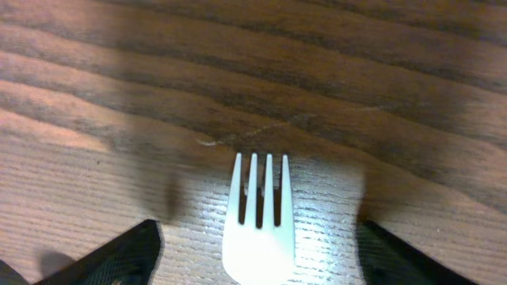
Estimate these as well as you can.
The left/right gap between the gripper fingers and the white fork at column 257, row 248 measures 2 millimetres right.
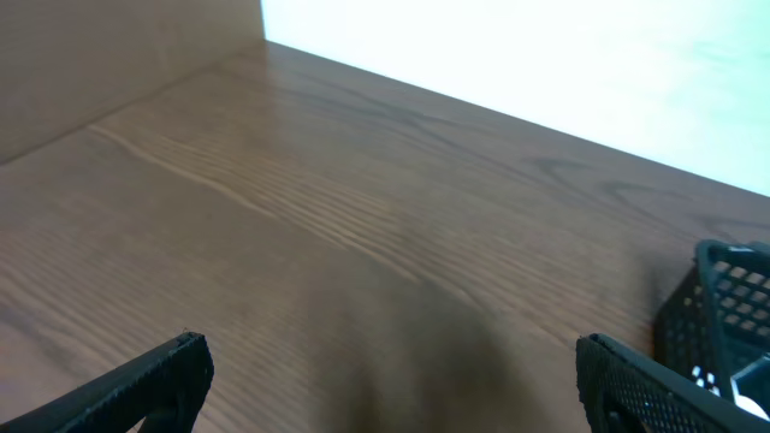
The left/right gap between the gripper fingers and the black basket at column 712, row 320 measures 222 millimetres right.
